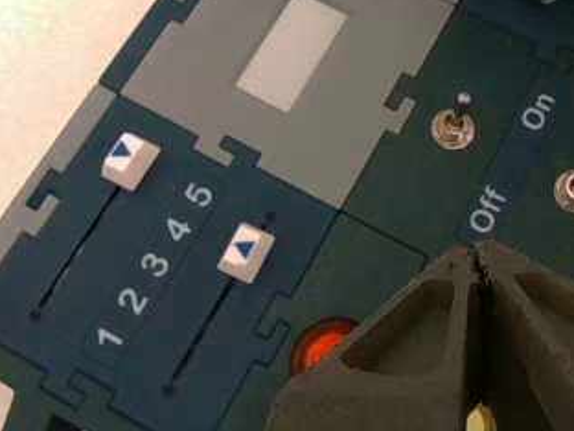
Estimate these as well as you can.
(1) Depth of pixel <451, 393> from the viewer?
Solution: 84 mm
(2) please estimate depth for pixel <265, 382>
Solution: 295 mm
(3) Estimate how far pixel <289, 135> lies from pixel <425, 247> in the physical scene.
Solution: 69 mm
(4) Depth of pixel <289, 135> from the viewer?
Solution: 316 mm
